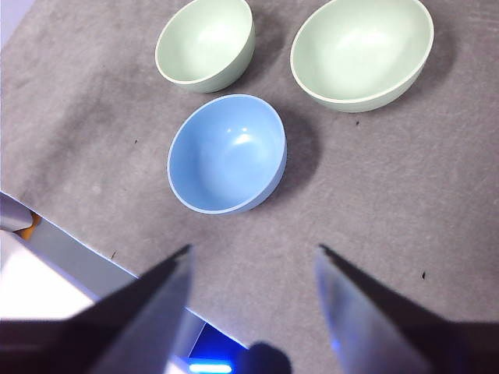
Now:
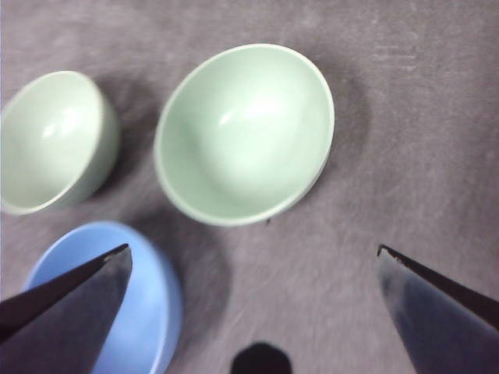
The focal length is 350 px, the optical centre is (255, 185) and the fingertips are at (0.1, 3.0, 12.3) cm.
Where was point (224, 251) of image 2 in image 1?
[318, 139]
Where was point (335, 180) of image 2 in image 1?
[417, 100]
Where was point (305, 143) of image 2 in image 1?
[400, 69]
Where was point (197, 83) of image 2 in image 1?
[328, 13]
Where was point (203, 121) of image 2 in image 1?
[325, 44]
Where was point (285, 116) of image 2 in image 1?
[388, 51]
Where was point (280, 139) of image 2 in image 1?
[379, 67]
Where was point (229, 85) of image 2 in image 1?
[351, 19]
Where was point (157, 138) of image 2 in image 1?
[292, 46]
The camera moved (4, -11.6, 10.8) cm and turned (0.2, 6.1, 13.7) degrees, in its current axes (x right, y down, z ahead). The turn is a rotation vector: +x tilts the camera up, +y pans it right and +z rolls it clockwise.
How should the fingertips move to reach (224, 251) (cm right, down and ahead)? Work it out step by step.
Same point in image 1: (318, 139)
Lens distortion: small
With the camera's turn undone = (318, 139) rotated by (-0.2, -6.1, -13.7) degrees = (268, 132)
Shift in y = 132 - 251 = -119 px
Pixels from centre = 132 - 185 = -53 px
Depth = (focal length · move down - pixels from centre · move ahead) / shift = (350 · (-11.6) - (-53) · 10.8) / (-119) = (-4060 - (-572.4)) / (-119) = -3487.6 / (-119) = 29.3 cm
Right of the camera = (x - centre x) · depth / focal length = (224 - 255) · 29.3 / 350 = -2.6 cm
Down from the camera = (y - centre y) · depth / focal length = (251 - 185) · 29.3 / 350 = 5.5 cm
Offset = (right, down, depth) - fingertips = (-2.6, 5.5, 29.3) - (0.1, 3.0, 12.3) = (-2.7, 2.5, 17.0) cm
Between the fingers? no
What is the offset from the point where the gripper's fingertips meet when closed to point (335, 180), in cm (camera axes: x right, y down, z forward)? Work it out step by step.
Same point in image 1: (417, 100)
Lens distortion: small
With the camera's turn undone = (417, 100) rotated by (-0.2, -6.1, -13.7) degrees = (351, 74)
Shift in y = 74 - 180 = -106 px
Pixels from centre = 74 - 185 = -111 px
Depth = (focal length · move down - pixels from centre · move ahead) / shift = (350 · (-11.6) - (-111) · 10.8) / (-106) = (-4060 - (-1198.8)) / (-106) = -2861.2 / (-106) = 27.0 cm
Right of the camera = (x - centre x) · depth / focal length = (335 - 255) · 27.0 / 350 = 6.2 cm
Down from the camera = (y - centre y) · depth / focal length = (180 - 185) · 27.0 / 350 = -0.4 cm
Offset = (right, down, depth) - fingertips = (6.2, -0.4, 27.0) - (0.1, 3.0, 12.3) = (6.1, -3.4, 14.7) cm
Between the fingers? no
